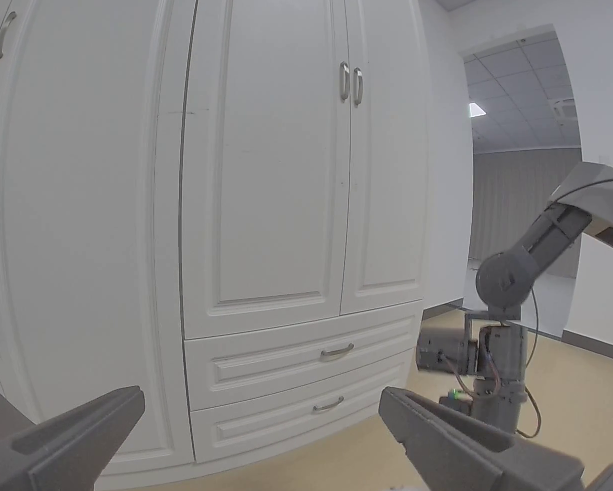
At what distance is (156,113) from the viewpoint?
390 millimetres

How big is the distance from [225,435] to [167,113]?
732 millimetres

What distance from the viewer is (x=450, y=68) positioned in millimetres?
2017

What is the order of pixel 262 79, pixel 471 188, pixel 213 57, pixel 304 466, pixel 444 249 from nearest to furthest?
pixel 213 57 < pixel 262 79 < pixel 304 466 < pixel 444 249 < pixel 471 188

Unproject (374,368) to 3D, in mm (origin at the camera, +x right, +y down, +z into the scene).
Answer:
(234, 398, 797)

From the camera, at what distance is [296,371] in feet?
2.03

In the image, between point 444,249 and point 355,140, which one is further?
point 444,249

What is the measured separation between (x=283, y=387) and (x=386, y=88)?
0.88 meters

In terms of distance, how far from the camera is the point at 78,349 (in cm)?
34.1

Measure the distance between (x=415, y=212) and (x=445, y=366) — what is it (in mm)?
638

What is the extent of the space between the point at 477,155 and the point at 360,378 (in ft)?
23.61

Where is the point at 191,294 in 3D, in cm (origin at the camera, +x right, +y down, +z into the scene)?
(-21.9, 9.4, 46.0)

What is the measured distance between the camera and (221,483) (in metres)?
0.50

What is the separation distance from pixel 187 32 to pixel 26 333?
0.66 meters

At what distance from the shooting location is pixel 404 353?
0.88 metres

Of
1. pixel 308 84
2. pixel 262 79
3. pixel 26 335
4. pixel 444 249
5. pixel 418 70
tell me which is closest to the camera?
pixel 26 335

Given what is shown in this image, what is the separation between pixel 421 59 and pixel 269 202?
80.3 centimetres

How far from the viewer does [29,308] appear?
0.940 ft

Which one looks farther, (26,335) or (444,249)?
(444,249)

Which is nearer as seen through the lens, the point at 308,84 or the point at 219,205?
the point at 219,205

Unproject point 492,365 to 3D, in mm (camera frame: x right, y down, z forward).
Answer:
(199, 119, 228)

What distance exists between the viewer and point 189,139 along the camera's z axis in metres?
0.43

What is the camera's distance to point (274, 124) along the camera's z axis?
1.712 ft
